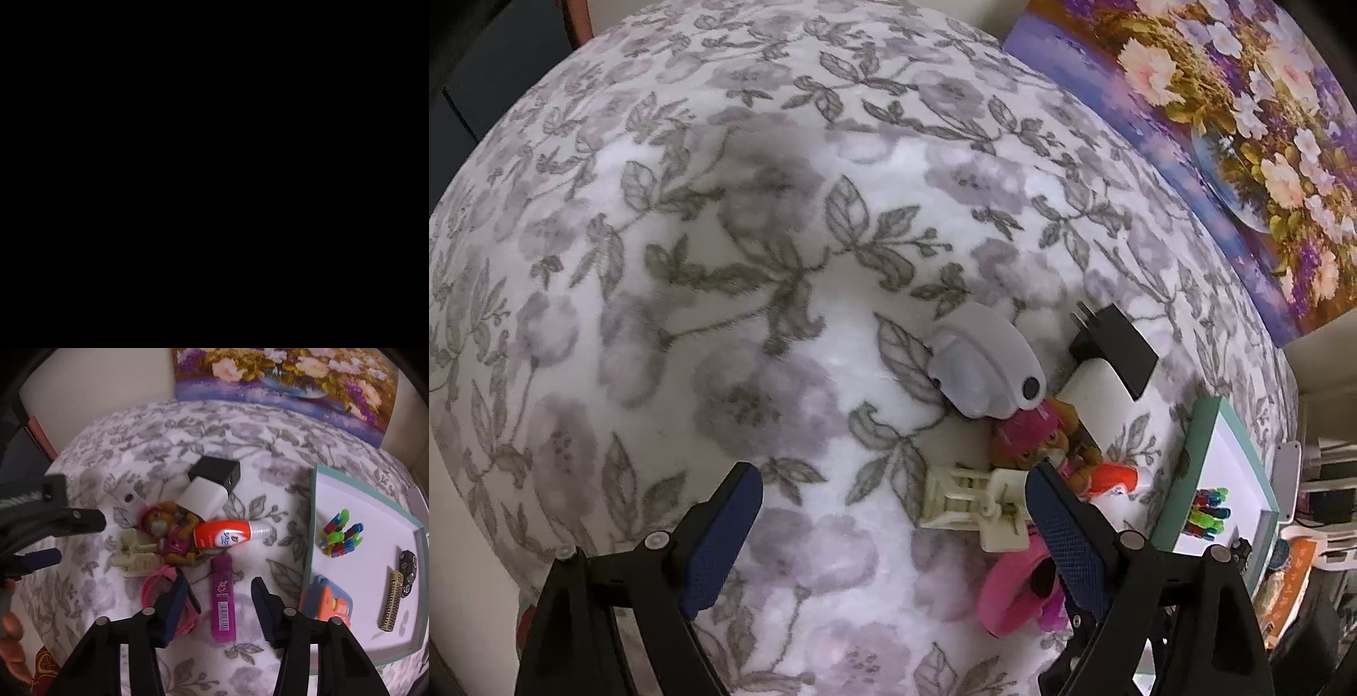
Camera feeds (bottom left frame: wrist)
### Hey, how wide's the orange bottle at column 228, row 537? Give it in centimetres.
2.3 centimetres

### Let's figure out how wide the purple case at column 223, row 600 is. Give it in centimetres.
2.0 centimetres

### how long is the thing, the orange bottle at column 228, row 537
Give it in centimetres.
7.7 centimetres

